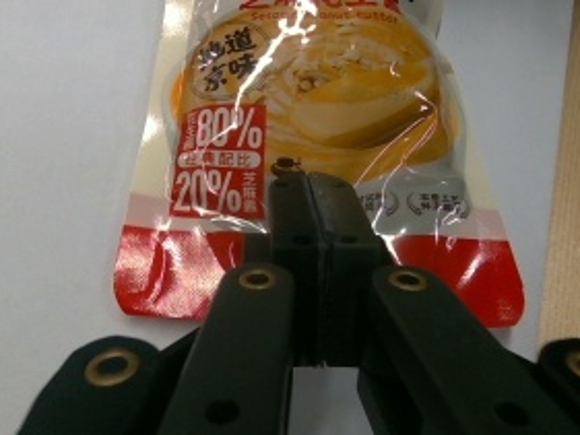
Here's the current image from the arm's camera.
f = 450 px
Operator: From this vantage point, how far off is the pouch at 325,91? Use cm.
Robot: 11.5 centimetres.
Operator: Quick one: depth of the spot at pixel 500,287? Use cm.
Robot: 9.8 centimetres.
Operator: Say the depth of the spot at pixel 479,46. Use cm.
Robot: 16.7 centimetres.
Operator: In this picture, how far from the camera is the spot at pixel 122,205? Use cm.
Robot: 11.5 centimetres.
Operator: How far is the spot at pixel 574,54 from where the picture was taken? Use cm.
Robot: 18.4 centimetres.
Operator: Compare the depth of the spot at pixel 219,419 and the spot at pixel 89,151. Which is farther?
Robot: The spot at pixel 89,151.
